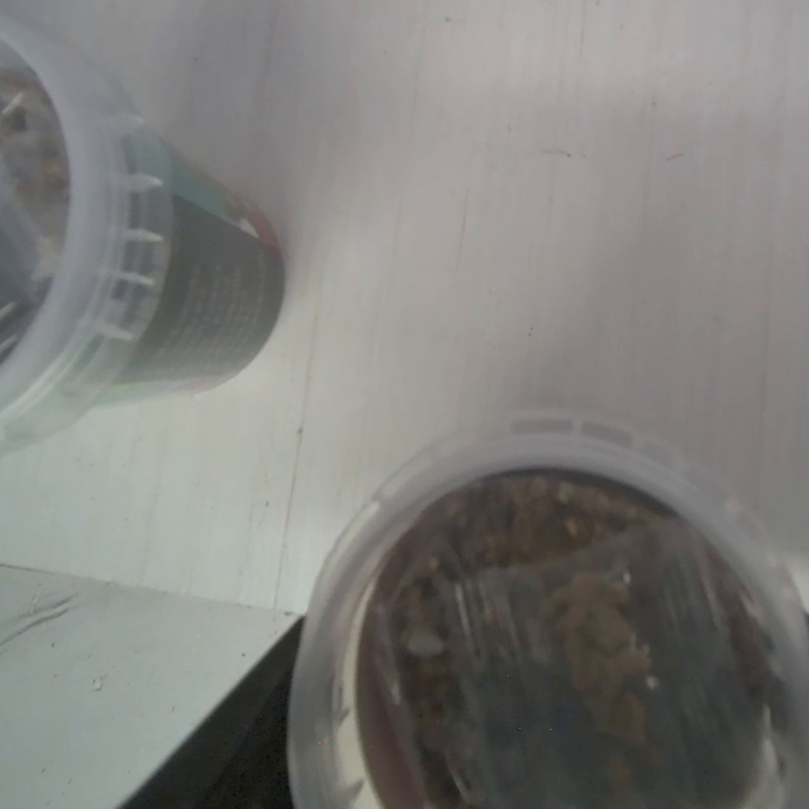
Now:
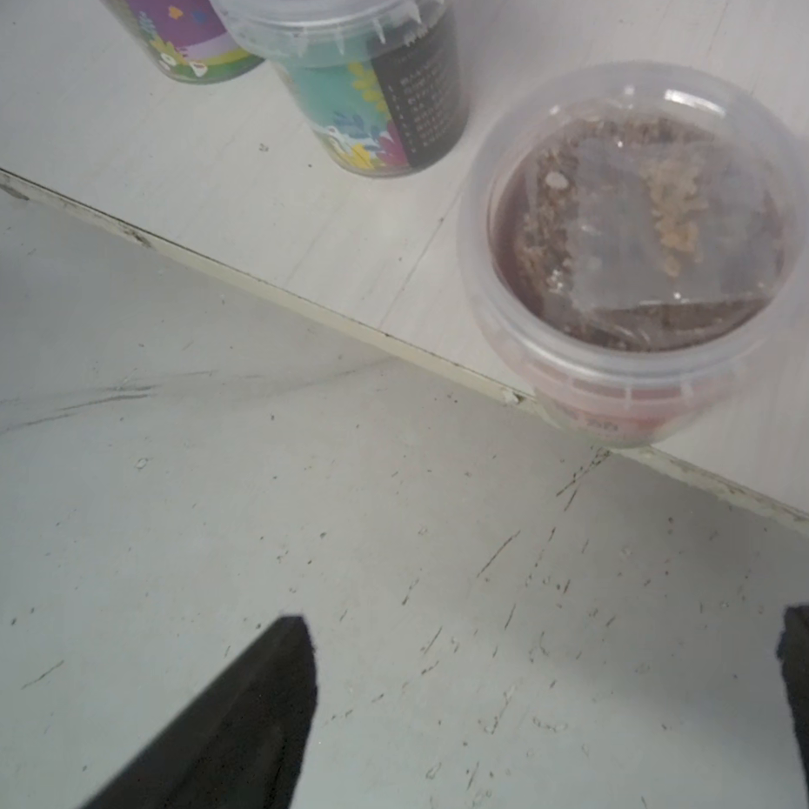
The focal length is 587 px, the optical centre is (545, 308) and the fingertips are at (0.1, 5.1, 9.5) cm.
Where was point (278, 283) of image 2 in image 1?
[132, 580]
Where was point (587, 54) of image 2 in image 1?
[414, 100]
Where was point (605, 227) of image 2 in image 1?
[510, 731]
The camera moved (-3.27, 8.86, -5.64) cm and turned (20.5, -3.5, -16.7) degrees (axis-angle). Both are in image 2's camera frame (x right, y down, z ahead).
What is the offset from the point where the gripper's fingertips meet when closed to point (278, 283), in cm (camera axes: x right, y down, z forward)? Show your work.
Match in image 1: (132, 580)
Lens distortion: small
Without the rotation = (132, 580) rotated by (-20.5, 3.5, 16.7) degrees = (-3, 704)
Parallax in y = 704 - 283 = 421 px
Pixels from centre = 704 - 308 = 396 px
Depth = (focal length × move down - pixels from centre × move ahead) / parallax = (587 × 8.86 - 396 × (-5.64)) / 421 = (5200.82 - (-2233.44)) / 421 = 7434.26 / 421 = 17.7 cm
Right of the camera = (x - centre x) × depth / focal length = (278 - 545) × 17.7 / 587 = -8.1 cm
Down from the camera = (y - centre y) × depth / focal length = (283 - 308) × 17.7 / 587 = -0.8 cm
Offset = (right, down, depth) - fingertips = (-8.1, -0.8, 17.7) - (0.1, 5.1, 9.5) = (-8.2, -5.9, 8.2) cm
Would the fingertips close on that exact spot? no
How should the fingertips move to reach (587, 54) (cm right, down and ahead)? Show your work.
Match in image 1: (414, 100)
Lens distortion: small
Without the rotation = (414, 100) rotated by (-20.5, 3.5, 16.7) degrees = (489, 295)
Parallax in y = 295 - 54 = 241 px
Pixels from centre = 295 - 308 = -13 px
Depth = (focal length × move down - pixels from centre × move ahead) / parallax = (587 × 8.86 - (-13) × (-5.64)) / 241 = (5200.82 - 73.32) / 241 = 5127.5 / 241 = 21.3 cm
Right of the camera ≈ 1.5 cm
Down from the camera ≈ -8.6 cm
Offset = (right, down, depth) - fingertips = (1.5, -8.6, 21.3) - (0.1, 5.1, 9.5) = (1.4, -13.7, 11.8) cm
Would the fingertips close on that exact spot? no
